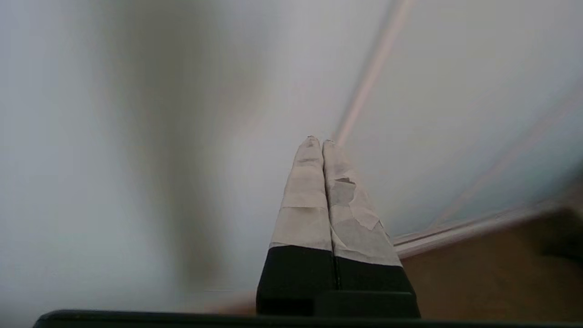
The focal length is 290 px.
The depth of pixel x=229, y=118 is 36.5 centimeters.
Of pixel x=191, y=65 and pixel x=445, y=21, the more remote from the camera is pixel x=445, y=21.
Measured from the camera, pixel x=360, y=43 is 34.7 centimeters away.
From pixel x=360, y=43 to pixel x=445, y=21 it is 11.3 centimeters.
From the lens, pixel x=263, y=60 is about 32.3 centimeters away.
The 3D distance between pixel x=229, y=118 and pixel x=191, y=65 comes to 8.4 centimeters.
